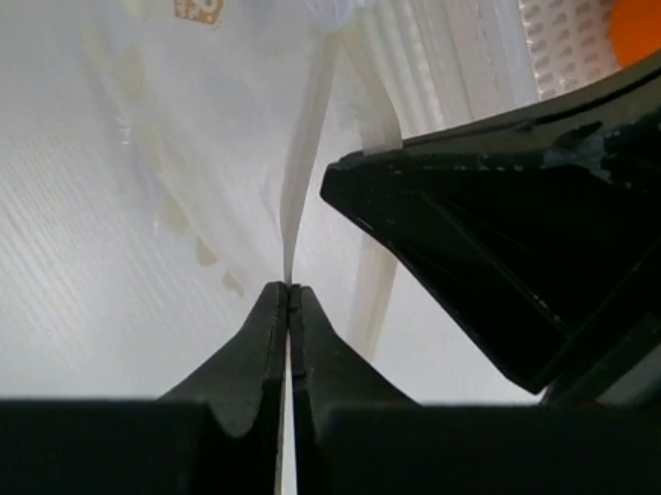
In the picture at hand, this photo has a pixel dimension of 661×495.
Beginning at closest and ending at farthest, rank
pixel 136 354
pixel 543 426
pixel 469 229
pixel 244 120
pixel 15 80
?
pixel 543 426
pixel 469 229
pixel 15 80
pixel 244 120
pixel 136 354

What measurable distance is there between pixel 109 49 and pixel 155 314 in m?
0.135

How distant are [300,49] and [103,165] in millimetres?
112

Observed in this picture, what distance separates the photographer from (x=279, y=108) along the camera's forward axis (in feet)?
0.968

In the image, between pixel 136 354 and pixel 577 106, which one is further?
pixel 136 354

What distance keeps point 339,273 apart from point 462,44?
141 millimetres

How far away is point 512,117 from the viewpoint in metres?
0.145

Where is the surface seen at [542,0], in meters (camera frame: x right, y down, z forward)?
(0.115, -0.134, 0.319)

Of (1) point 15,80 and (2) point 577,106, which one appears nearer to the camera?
(2) point 577,106

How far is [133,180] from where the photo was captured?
28.4 centimetres

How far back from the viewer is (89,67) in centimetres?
26.1

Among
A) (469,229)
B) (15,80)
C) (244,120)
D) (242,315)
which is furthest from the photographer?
(244,120)

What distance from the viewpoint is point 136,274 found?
0.299m

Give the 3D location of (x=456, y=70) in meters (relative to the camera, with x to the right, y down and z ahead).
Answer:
(0.068, -0.096, 0.320)

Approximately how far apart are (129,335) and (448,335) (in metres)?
0.191

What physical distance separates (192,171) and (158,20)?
7.3 centimetres

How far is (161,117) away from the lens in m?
0.278

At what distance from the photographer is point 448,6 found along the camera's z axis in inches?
12.07

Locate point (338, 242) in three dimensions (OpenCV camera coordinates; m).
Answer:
(0.004, -0.003, 0.329)

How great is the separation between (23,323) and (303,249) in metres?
0.148

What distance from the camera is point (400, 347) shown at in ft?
1.201

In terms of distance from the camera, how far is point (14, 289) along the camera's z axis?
28.1 cm

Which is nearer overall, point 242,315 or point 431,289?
point 242,315
